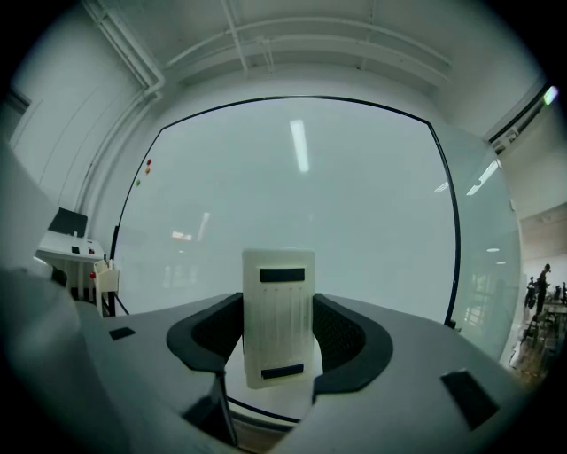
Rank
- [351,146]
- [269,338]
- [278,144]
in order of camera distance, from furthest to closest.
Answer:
[278,144] → [351,146] → [269,338]

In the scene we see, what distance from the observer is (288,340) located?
9.2 centimetres

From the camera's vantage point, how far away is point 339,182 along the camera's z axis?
24.7 cm

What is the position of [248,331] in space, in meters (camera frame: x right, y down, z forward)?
(-0.028, 0.084, 0.090)

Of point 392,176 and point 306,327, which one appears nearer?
point 306,327

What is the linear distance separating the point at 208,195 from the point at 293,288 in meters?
0.305

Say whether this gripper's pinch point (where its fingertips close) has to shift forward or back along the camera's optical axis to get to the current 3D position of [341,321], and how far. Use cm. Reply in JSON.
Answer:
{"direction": "back", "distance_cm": 4.1}

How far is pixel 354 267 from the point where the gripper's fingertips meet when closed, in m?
0.166

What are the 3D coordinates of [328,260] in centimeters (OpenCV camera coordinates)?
(7.8, 5.8, 22.0)

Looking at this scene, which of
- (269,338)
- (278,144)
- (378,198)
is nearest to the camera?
(269,338)

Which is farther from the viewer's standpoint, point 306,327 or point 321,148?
point 321,148

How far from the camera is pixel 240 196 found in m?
0.281

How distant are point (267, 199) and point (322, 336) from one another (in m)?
0.240

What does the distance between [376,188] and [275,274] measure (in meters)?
0.259

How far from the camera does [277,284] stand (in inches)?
3.79

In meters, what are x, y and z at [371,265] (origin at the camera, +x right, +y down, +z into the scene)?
(0.154, 0.068, 0.203)

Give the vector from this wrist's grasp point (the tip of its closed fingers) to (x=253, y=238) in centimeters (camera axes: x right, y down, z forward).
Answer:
(-4.9, -2.9, 14.7)

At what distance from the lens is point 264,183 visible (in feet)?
0.908

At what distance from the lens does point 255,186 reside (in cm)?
27.9

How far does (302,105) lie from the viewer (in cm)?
31.8

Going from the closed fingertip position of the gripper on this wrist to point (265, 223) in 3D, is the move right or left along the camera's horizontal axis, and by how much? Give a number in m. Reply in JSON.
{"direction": "left", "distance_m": 0.027}

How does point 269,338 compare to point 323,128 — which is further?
point 323,128

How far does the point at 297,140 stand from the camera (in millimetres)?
289

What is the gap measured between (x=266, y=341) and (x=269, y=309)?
0.032 meters

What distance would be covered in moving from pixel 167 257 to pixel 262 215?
11.38 inches

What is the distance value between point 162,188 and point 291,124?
0.453 metres

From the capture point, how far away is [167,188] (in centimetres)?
34.5
